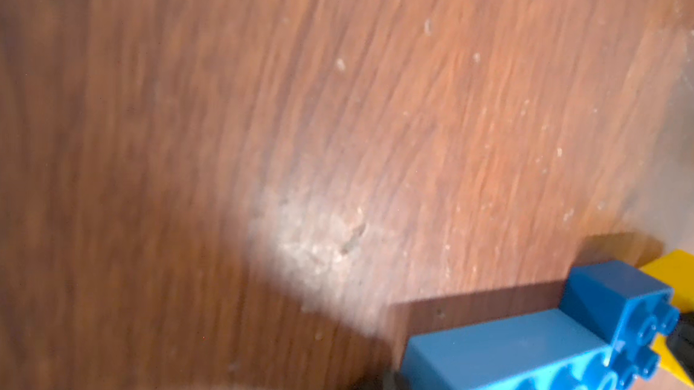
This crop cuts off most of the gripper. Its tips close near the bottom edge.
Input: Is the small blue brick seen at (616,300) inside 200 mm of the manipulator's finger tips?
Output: Yes.
